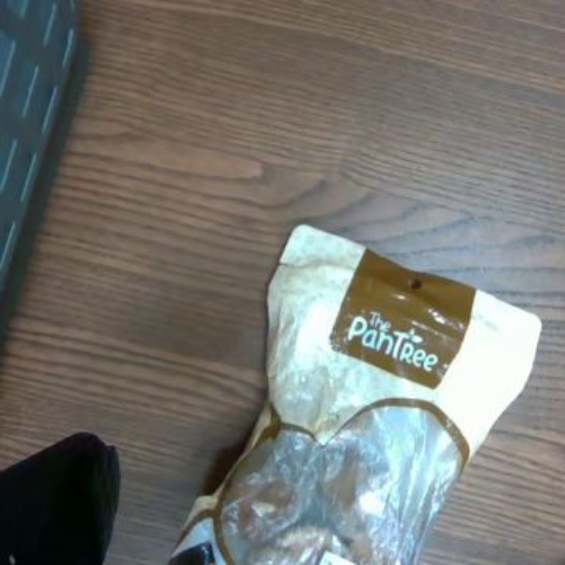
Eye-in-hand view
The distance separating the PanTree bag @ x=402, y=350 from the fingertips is 0.183 m.
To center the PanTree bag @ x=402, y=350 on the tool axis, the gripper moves 0.027 m right and 0.082 m down.
